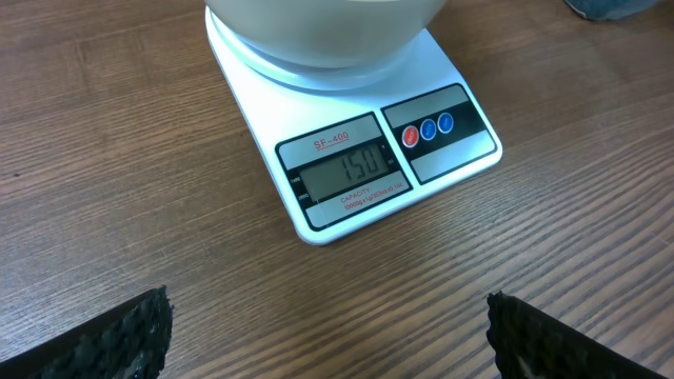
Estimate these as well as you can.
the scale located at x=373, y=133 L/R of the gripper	right
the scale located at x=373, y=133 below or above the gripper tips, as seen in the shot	above
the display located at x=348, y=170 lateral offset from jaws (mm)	right by 6
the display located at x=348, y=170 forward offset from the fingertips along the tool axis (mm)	115
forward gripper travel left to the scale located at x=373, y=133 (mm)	135
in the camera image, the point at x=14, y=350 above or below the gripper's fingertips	below
